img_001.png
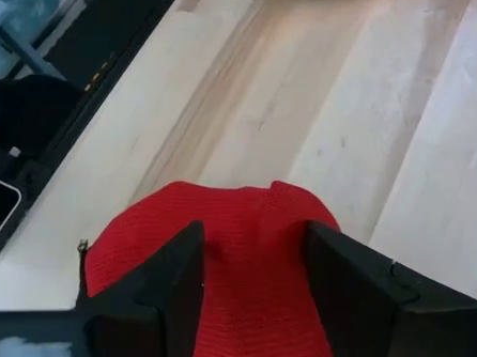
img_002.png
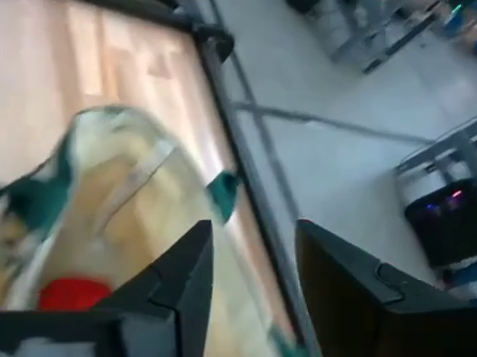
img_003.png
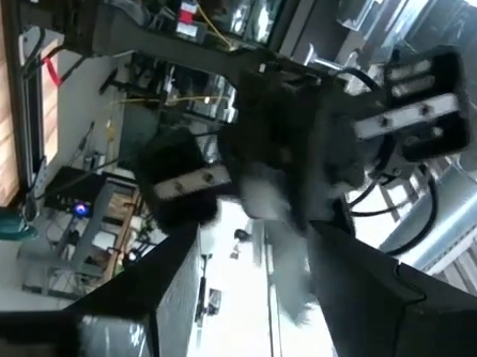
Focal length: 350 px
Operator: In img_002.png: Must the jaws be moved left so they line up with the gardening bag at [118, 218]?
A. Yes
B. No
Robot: A. Yes
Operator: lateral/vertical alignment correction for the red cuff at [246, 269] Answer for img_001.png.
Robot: 0.5cm left; 0.8cm down
